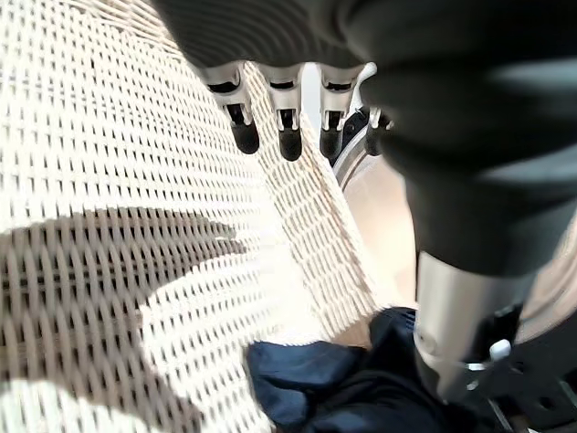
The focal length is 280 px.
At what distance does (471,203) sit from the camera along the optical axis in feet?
0.167

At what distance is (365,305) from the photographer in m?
0.234

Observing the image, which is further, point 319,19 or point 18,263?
point 18,263

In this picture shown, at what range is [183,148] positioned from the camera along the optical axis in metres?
0.224

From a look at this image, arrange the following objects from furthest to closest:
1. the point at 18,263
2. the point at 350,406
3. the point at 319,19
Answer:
the point at 350,406 → the point at 18,263 → the point at 319,19

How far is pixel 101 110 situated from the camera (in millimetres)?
186

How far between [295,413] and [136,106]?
8.91 inches

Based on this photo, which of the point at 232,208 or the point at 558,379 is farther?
the point at 232,208

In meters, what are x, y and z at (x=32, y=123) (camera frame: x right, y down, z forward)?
(-0.128, -0.046, 0.149)

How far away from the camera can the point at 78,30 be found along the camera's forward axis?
19.8 cm

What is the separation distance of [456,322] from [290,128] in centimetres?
12.2

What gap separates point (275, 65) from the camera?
3.33 inches

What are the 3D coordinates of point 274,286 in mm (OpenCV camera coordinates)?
(-11, 55, 223)

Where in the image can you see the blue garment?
(325, 389)

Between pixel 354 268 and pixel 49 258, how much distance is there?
0.202 m

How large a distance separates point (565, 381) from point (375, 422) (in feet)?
0.313

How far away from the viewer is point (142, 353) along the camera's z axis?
13.2 centimetres

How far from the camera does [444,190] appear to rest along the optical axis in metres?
0.053
